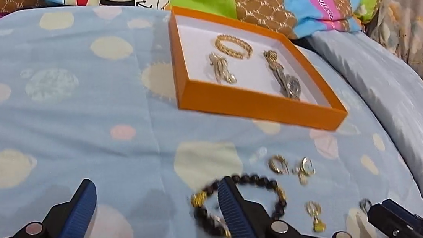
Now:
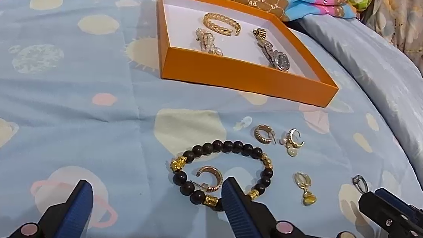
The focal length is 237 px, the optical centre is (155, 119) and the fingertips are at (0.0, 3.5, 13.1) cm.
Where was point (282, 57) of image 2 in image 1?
[294, 82]
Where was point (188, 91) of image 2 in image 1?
[204, 121]
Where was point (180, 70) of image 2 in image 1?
[197, 100]
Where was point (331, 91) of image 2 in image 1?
[341, 116]
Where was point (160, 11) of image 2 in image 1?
[174, 34]
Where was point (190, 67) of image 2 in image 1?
[208, 98]
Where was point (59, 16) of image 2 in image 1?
[70, 38]
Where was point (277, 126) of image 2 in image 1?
[290, 155]
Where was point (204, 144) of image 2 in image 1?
[222, 178]
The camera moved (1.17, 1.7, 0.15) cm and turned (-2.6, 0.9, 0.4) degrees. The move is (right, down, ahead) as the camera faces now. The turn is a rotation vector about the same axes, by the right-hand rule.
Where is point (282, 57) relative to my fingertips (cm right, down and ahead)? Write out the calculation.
Match in image 1: (294, 82)
Lens distortion: too large to triangulate
Estimated depth ≈ 25.4 cm
Right of the camera ≈ 15.7 cm
Down from the camera ≈ -7.6 cm
Offset = (right, down, depth) - fingertips = (15.7, -7.6, 25.4) - (0.0, 3.5, 13.1) = (15.7, -11.1, 12.3) cm
Between the fingers? no
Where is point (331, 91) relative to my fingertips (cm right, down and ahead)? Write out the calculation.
Match in image 1: (341, 116)
Lens distortion: too large to triangulate
Estimated depth ≈ 21.2 cm
Right of the camera ≈ 20.1 cm
Down from the camera ≈ -3.1 cm
Offset = (right, down, depth) - fingertips = (20.1, -3.1, 21.2) - (0.0, 3.5, 13.1) = (20.1, -6.6, 8.1) cm
Between the fingers? no
